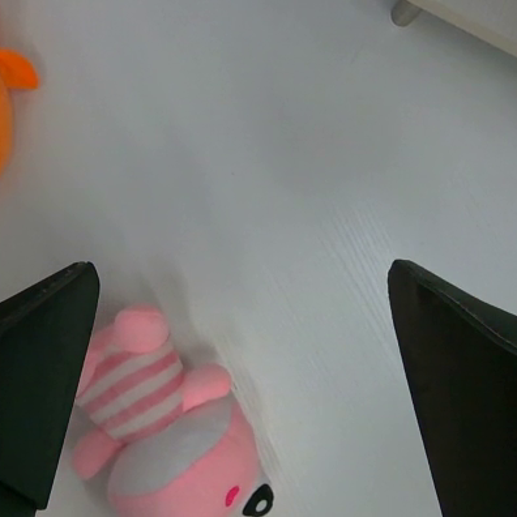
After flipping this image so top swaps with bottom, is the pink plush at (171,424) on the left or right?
Left.
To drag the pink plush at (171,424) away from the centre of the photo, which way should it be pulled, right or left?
Left.
